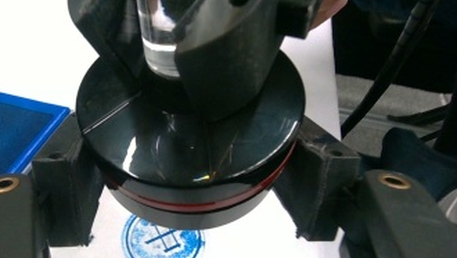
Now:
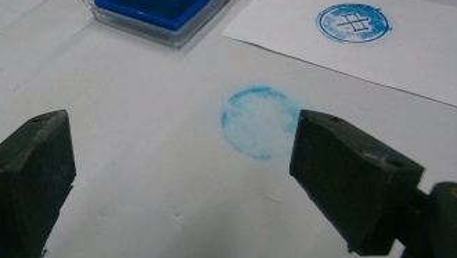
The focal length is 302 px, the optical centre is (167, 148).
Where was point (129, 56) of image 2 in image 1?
out of view
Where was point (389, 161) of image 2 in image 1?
on the gripper
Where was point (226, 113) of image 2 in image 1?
out of view
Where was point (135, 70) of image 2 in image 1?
out of view
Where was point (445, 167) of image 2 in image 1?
out of view
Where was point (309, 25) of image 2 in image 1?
[114, 246]
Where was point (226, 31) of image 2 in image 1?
out of view
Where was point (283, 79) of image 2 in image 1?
out of view
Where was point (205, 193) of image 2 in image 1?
out of view
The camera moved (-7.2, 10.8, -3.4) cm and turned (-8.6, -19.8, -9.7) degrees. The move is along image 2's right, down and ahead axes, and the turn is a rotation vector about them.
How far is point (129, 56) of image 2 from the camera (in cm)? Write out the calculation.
Match in image 1: out of view, so can't triangulate
Depth ≈ 21.1 cm
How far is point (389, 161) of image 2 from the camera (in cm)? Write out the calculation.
Match in image 1: it moves with the camera, so can't triangulate
Depth ≈ 7.0 cm
